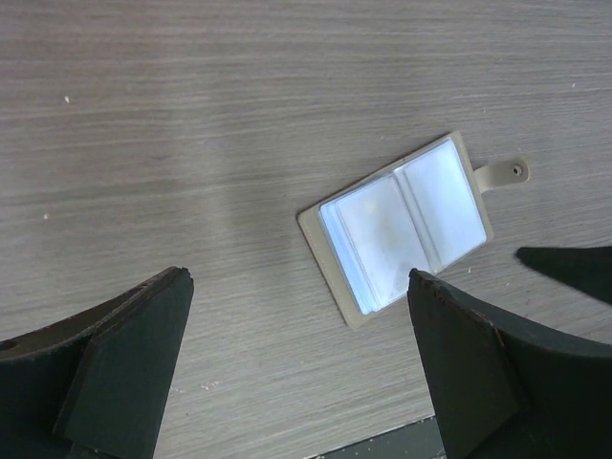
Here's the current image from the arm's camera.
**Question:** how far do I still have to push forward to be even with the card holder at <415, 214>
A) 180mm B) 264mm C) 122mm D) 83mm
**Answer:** C

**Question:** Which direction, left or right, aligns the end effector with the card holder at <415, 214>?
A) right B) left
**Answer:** A

